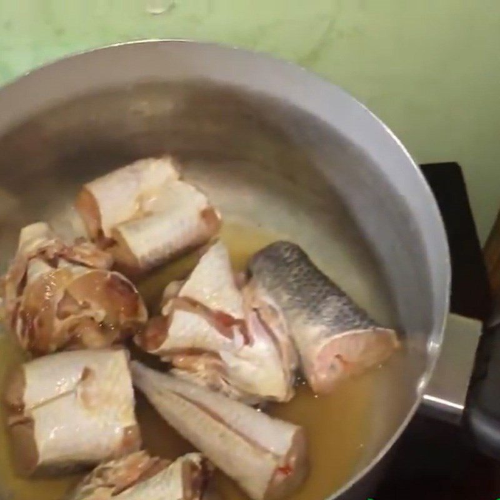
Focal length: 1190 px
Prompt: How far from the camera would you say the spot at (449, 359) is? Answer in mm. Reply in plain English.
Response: Looking through the camera, the spot at (449, 359) is about 548 mm away.

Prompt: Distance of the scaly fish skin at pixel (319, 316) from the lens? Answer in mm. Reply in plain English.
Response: The range from the camera to the scaly fish skin at pixel (319, 316) is 622 mm.

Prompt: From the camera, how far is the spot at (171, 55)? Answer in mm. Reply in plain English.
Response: The spot at (171, 55) lies at roughly 619 mm from the camera.

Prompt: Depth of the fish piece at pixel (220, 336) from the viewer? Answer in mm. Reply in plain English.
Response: Measured from the camera, the fish piece at pixel (220, 336) is 619 mm away.

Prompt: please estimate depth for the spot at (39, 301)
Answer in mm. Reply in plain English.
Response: Measured from the camera, the spot at (39, 301) is 617 mm away.

